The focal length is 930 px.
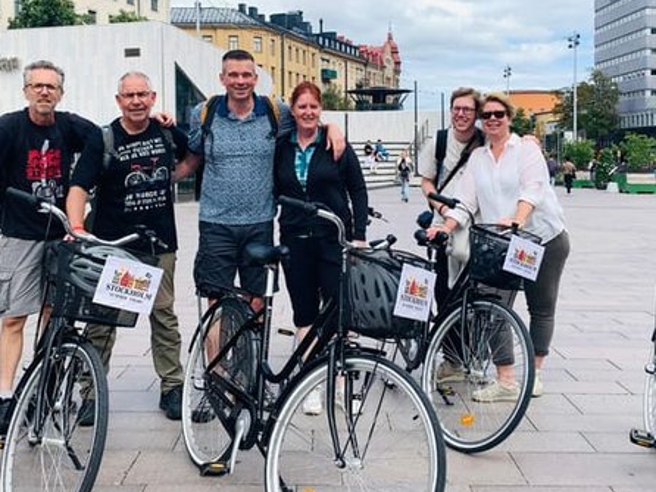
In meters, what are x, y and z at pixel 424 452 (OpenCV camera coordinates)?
(0.32, 0.68, 3.12)

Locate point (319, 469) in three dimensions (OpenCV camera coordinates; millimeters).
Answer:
(-29, 818, 3508)

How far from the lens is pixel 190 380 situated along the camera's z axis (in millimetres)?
4616

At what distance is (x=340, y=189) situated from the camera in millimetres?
4991

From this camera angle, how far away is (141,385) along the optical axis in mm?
6086

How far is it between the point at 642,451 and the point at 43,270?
10.3ft

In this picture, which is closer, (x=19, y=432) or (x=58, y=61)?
(x=19, y=432)

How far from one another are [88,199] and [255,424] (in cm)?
186

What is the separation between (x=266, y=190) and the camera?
4895mm

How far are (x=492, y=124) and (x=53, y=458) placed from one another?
288 cm

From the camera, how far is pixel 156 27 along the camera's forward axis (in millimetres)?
25606

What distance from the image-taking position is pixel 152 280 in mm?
3520

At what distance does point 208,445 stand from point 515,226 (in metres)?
1.89

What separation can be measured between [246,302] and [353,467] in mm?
1052

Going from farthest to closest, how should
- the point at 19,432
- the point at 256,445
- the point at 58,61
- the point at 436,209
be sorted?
the point at 58,61, the point at 436,209, the point at 256,445, the point at 19,432

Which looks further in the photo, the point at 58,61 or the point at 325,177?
the point at 58,61

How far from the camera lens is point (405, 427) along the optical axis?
3.16 meters

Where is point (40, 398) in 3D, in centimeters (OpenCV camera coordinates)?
(-108, 57, 358)

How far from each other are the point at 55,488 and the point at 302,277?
1837mm

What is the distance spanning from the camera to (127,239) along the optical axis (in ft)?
11.5

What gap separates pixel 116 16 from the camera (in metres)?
61.2

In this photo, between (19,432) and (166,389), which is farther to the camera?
(166,389)

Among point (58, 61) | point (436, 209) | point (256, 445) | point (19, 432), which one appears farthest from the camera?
point (58, 61)
